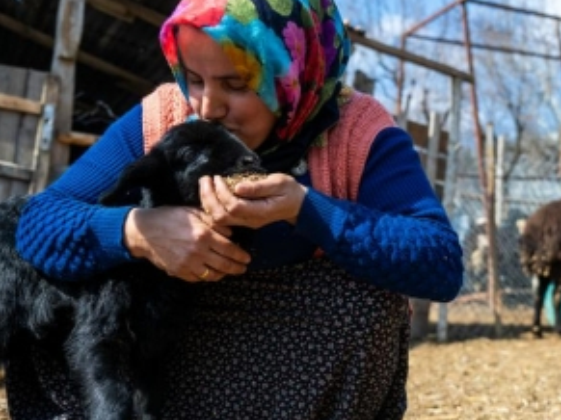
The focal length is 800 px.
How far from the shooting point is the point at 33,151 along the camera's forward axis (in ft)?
21.9

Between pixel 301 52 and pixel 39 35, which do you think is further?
pixel 39 35

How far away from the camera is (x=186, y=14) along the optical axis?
7.47 ft

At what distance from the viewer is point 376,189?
2.33 metres

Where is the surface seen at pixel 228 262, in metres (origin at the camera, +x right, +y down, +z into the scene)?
(-0.13, 0.13, 2.04)

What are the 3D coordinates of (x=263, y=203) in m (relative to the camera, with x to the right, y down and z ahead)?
(-0.04, -0.02, 1.97)

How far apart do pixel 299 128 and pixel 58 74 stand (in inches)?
190

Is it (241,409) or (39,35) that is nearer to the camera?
(241,409)

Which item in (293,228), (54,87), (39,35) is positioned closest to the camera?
(293,228)

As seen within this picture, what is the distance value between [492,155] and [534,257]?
247cm

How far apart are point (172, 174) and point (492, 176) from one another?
10.2 metres

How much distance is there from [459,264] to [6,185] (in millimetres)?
5154

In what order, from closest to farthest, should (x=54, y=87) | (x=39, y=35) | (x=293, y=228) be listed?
(x=293, y=228), (x=54, y=87), (x=39, y=35)

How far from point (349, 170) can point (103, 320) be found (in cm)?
81

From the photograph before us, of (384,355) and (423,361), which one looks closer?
(384,355)

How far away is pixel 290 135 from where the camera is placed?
7.88 feet

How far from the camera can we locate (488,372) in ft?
20.8

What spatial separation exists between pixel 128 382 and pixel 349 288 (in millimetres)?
666

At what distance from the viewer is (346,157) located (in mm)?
2393

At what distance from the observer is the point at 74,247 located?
2190 millimetres

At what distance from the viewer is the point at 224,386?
7.99ft

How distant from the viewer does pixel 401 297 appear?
2.43 metres

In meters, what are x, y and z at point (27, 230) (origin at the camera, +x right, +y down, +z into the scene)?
(-0.70, 0.05, 2.32)
